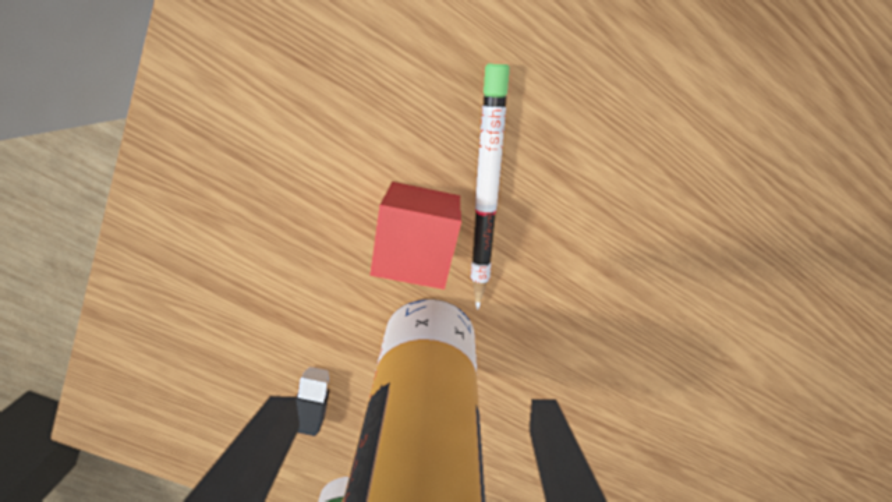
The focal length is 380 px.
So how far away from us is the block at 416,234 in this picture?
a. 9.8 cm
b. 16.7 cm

b

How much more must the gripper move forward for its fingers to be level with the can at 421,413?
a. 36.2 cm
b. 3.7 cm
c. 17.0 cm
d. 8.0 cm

b

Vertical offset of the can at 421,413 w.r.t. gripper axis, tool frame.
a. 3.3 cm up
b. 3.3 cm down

b

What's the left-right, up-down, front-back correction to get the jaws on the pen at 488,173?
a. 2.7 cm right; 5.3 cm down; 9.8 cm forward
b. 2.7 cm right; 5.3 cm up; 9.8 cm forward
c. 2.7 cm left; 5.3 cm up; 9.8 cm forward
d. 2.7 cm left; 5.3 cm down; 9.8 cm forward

b

